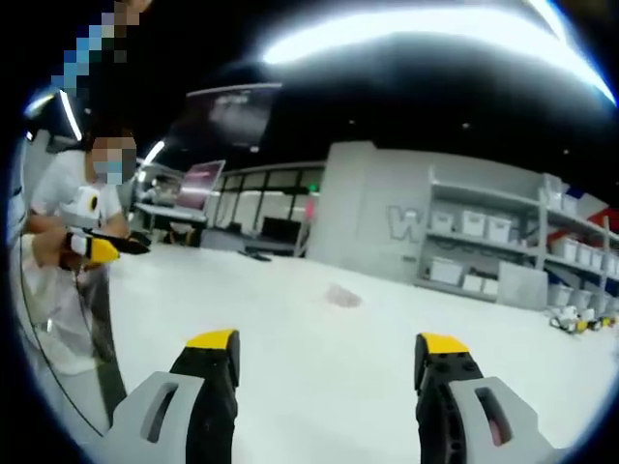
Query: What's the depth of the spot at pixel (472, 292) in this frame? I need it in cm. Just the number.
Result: 179.0
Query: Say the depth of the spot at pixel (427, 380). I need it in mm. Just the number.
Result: 64
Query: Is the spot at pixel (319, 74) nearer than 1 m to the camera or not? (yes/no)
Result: no
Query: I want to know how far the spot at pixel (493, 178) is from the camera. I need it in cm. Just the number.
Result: 210.7
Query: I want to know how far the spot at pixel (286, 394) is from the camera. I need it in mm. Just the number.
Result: 140
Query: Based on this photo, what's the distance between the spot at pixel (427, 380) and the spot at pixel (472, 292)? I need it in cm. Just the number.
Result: 243.5
